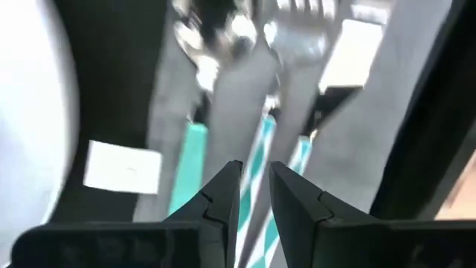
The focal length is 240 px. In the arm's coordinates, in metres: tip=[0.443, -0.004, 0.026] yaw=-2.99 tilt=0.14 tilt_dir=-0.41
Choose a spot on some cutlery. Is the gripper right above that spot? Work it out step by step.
Cutlery: pixel (261, 138)
Where the gripper would land: (262, 155)
Offset right in the picture ≈ -0.002 m
Offset up in the picture ≈ 0.009 m
Picture right, in the arm's axes = (cos(yaw), sin(yaw)) = (cos(-2.99), sin(-2.99)) = (-0.989, -0.151)
Picture up, in the arm's axes = (-sin(yaw), cos(yaw)) = (0.151, -0.989)
Move = offset right × picture right + offset up × picture up = -0.002 × (-0.989, -0.151) + 0.009 × (0.151, -0.989) = (0.003, -0.009) m
New position = tip + move = (0.443, -0.004) + (0.003, -0.009) = (0.446, -0.013) m
Distance to move = √(0.003² + (-0.009)²) = 0.009 m
Lined up (within 0.02 m)? 0.009 < 0.02, so yes
